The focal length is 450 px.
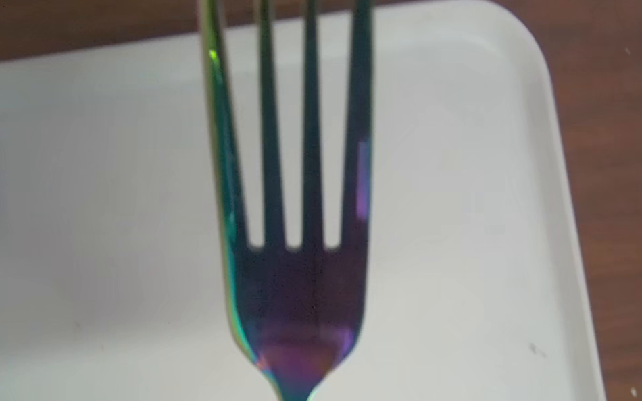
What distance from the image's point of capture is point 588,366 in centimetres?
21.1

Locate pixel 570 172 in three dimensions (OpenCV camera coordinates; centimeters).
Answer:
(12.1, -1.0, 24.0)

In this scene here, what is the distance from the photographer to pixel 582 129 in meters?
0.248

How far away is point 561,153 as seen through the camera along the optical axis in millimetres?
225

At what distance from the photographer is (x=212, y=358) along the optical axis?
168 millimetres

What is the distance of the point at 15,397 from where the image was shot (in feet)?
0.478

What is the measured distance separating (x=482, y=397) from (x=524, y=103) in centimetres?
12.9

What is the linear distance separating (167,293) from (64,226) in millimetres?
44

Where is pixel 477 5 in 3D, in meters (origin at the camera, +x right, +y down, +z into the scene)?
(0.068, -0.077, 0.226)

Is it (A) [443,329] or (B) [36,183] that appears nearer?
(B) [36,183]

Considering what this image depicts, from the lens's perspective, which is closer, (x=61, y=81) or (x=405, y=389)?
(x=61, y=81)

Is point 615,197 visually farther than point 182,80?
Yes

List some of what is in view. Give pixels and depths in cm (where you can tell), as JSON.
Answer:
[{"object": "white tray", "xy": [484, 219], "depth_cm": 21.7}, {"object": "rainbow fork", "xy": [290, 289]}]

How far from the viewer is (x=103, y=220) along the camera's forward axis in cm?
16.7

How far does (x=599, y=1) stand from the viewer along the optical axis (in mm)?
267

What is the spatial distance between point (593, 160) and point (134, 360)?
23.5 cm

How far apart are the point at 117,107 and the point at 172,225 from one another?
46 mm

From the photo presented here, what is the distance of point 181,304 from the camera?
16.9 cm
